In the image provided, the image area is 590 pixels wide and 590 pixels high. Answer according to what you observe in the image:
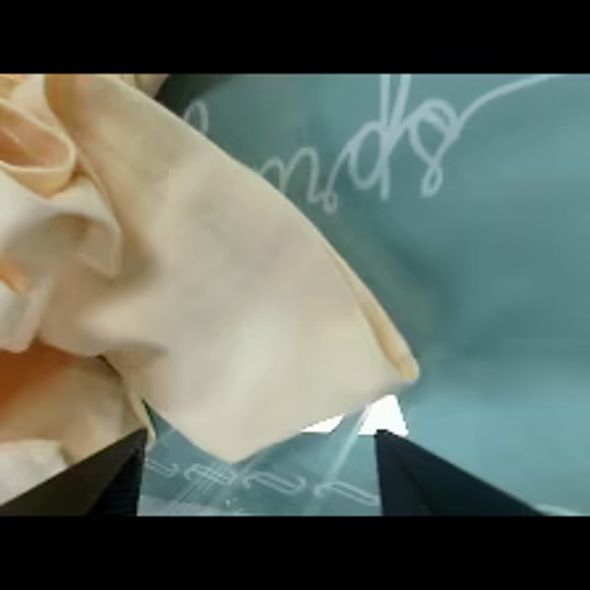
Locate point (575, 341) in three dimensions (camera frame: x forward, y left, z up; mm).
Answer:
(148, -78, -3)

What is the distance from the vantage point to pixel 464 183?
0.14m

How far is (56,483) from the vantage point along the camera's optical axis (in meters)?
0.15

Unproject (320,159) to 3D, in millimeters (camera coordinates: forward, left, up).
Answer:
(161, -17, 45)

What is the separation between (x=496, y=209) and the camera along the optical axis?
14.2 centimetres

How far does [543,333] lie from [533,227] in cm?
2.8

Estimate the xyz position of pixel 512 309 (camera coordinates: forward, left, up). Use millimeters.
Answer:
(153, -65, 5)

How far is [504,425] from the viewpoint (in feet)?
0.56

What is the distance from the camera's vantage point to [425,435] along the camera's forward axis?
0.624 ft

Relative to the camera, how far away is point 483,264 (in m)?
0.15

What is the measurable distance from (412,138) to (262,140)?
1.71 inches

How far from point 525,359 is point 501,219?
39mm

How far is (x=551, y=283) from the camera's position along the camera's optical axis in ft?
0.47

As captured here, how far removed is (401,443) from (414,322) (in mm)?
37

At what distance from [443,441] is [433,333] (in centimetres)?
3.9

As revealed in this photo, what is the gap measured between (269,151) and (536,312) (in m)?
0.08

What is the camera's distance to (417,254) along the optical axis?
0.524ft

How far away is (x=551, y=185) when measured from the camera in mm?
132
